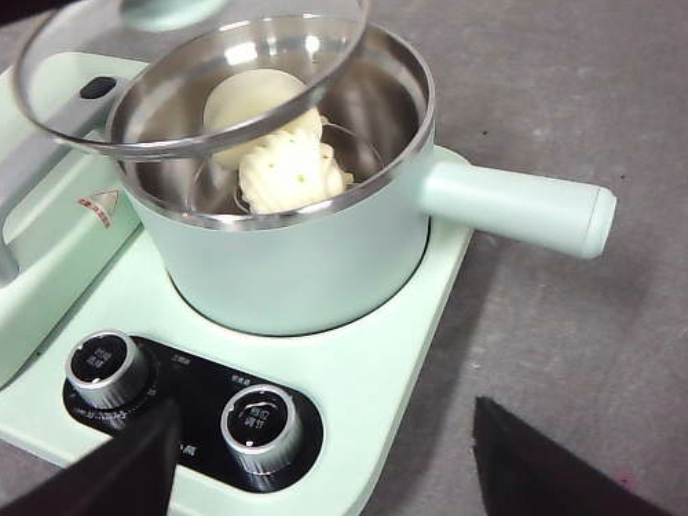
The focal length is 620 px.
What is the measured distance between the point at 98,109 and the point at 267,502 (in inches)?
8.82

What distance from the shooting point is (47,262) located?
31.7 cm

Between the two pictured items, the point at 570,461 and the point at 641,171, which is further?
the point at 641,171

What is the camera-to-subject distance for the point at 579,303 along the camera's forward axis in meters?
0.376

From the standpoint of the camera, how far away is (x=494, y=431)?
0.105 meters

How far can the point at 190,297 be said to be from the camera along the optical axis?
31.9 centimetres

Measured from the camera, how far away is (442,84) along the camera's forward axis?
0.531m

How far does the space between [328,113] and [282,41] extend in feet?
0.148

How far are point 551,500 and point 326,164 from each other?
0.234 metres

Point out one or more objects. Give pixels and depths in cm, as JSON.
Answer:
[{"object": "steamer", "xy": [273, 267], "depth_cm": 27.0}]

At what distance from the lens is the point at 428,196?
287 mm

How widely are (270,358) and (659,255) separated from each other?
253mm

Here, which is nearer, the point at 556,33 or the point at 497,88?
the point at 497,88

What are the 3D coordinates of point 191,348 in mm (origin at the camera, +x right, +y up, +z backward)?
(-77, -46, -313)

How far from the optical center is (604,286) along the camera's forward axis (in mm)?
382

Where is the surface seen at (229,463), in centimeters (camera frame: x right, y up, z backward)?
(-5.0, -9.0, -26.8)

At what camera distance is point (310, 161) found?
29.8 cm
